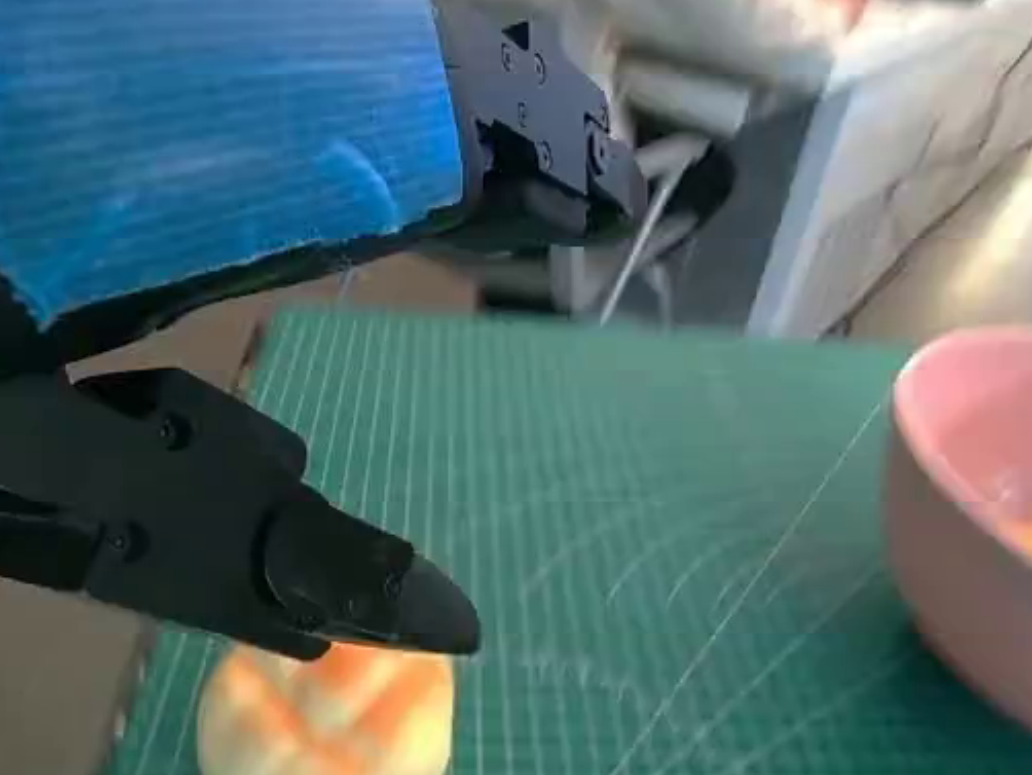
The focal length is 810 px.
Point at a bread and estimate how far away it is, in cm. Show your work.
Position in the image: (323, 753)
Endpoints: (198, 747), (449, 747)
Apparent size = 449 - 198 = 251 px
True size: about 6.6 cm
Depth = focal length * true size / apparent size = 810 * 6.6 / 251 = 21.3 cm
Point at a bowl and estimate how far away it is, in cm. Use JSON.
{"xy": [1016, 424], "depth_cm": 33.4}
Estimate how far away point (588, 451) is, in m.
0.404
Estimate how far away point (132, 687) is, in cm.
26.8
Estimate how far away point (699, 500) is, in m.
0.382
